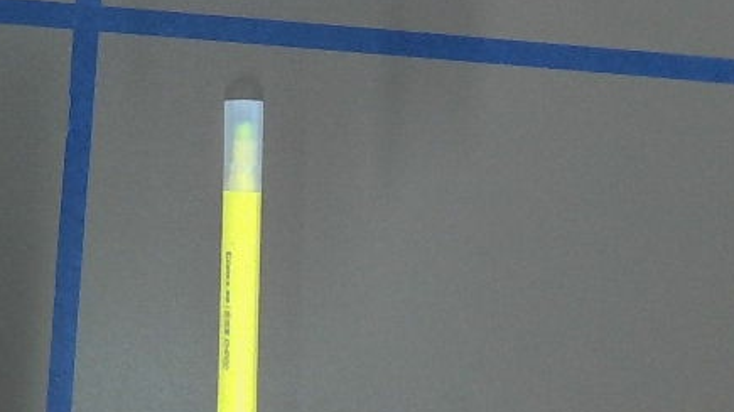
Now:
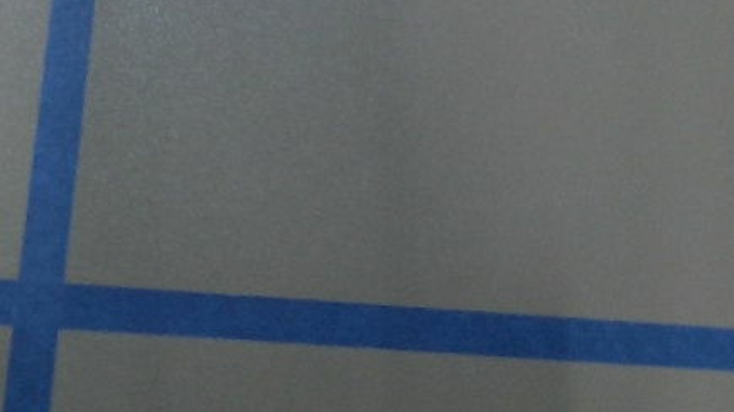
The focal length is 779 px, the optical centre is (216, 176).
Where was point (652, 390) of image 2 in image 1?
[442, 73]
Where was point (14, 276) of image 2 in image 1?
[72, 1]
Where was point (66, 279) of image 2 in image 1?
[102, 3]
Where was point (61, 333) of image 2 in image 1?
[100, 34]
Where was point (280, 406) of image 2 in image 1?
[223, 76]
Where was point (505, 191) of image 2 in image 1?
out of view
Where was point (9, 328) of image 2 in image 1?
[71, 30]
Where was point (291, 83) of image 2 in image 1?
out of view
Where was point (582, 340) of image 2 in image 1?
[403, 43]
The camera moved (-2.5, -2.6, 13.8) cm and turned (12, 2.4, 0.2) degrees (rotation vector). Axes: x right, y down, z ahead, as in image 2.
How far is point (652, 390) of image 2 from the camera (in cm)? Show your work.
In image 1: (442, 73)
Lens distortion: small
Corrected for the turn = (442, 73) rotated by (-12, -2.4, -0.2) degrees = (406, 236)
Shift in x = 406 - 652 = -246 px
Pixels from centre = 406 - 216 = 190 px
Depth = (focal length * move right - pixels from centre * move ahead) / shift = (779 * (-2.5) - 190 * 13.8) / (-246) = (-1947.5 - 2622) / (-246) = -4569.5 / (-246) = 18.6 cm
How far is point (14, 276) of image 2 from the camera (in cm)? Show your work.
In image 1: (72, 1)
Lens distortion: small
Corrected for the turn = (72, 1) rotated by (-12, -2.4, -0.2) degrees = (41, 167)
Shift in y = 167 - 276 = -109 px
Pixels from centre = 167 - 176 = -9 px
Depth = (focal length * move down - pixels from centre * move ahead) / shift = (779 * (-2.6) - (-9) * 13.8) / (-109) = (-2025.4 - (-124.2)) / (-109) = -1901.2 / (-109) = 17.4 cm
